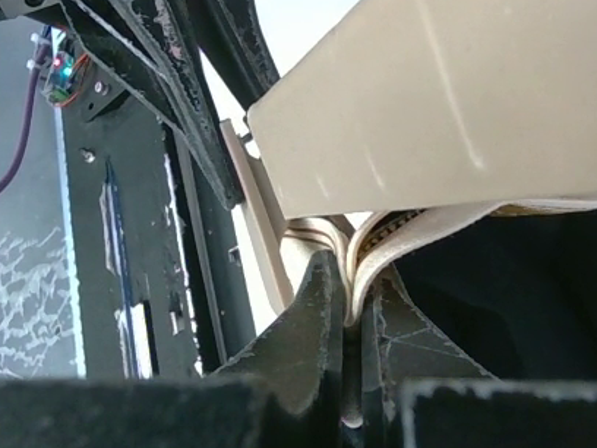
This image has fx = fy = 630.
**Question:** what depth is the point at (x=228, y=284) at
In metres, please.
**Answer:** The depth is 0.391 metres.

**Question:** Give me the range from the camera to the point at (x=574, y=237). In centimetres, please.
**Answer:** That's 22.1 centimetres.

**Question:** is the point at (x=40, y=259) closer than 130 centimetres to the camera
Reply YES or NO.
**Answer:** YES

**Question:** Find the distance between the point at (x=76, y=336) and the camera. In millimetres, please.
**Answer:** Approximately 479 millimetres.

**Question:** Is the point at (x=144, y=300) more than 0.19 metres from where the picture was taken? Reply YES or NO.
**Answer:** YES

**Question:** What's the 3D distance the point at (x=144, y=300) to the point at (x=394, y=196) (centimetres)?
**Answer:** Approximately 36.9 centimetres.

